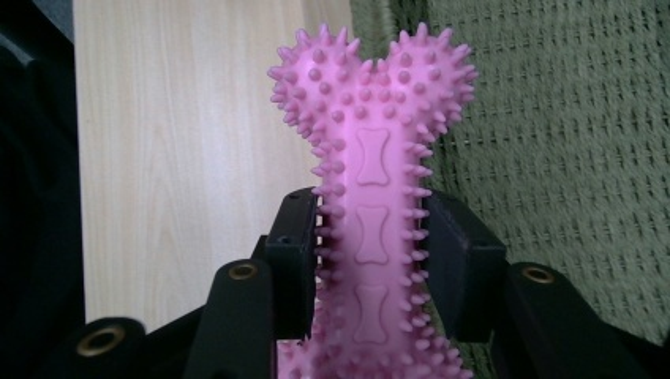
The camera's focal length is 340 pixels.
<question>How far does the camera sit from the pink bone toy near x=372, y=182?</question>
<answer>7.7 centimetres</answer>
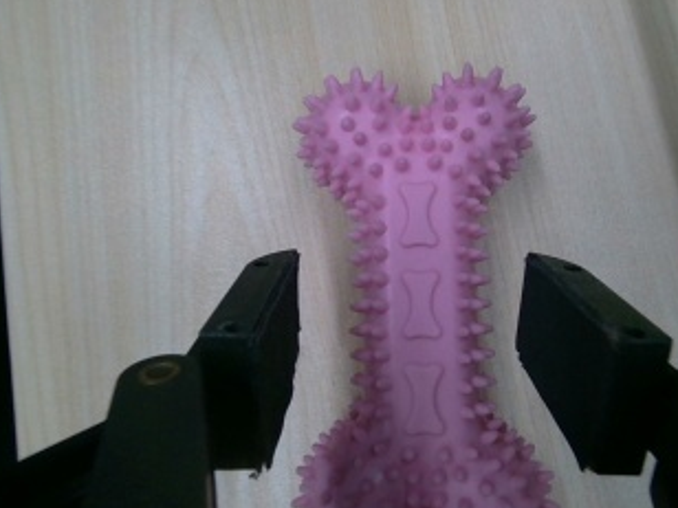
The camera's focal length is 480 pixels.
<question>How far does the camera sit from the toy near x=414, y=317?</question>
<answer>10.9 centimetres</answer>
